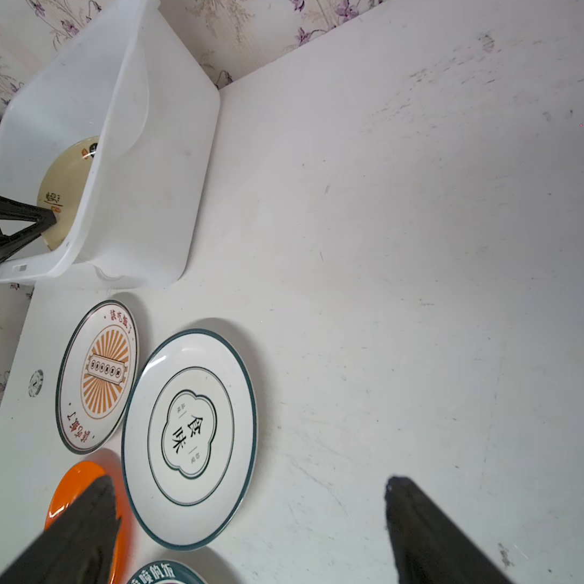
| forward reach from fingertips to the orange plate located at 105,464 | 9.1 inches |
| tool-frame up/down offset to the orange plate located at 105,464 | 10.8 inches down |
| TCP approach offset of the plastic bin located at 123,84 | 12.7 inches |
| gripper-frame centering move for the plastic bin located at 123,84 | 4.4 inches left / 3.7 inches up |
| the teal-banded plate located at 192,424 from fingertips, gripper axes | 2.0 inches left / 7.2 inches down / 7.9 inches forward |
